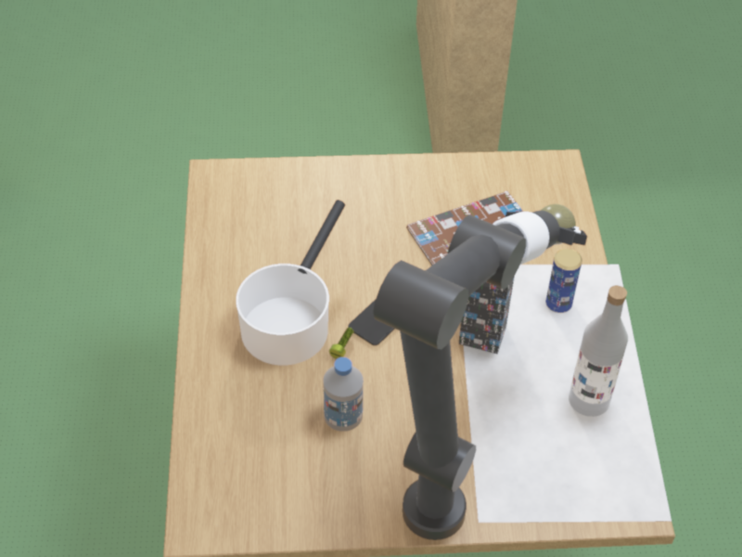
<question>what depth is the bolt at <341, 344> at
Round it. Write numbers in words.</question>
<answer>Two hundred twenty-one centimetres.</answer>
<question>what depth is the bottle at <343, 395> at
Round it. Write numbers in words.</question>
<answer>Two hundred three centimetres.</answer>
<question>what depth is the pot at <287, 305> at
Round it. Write numbers in words.</question>
<answer>Two hundred twenty-nine centimetres.</answer>
<question>what depth is point <99, 95> at
Round it. Write numbers in words.</question>
<answer>Three hundred ninety-eight centimetres.</answer>
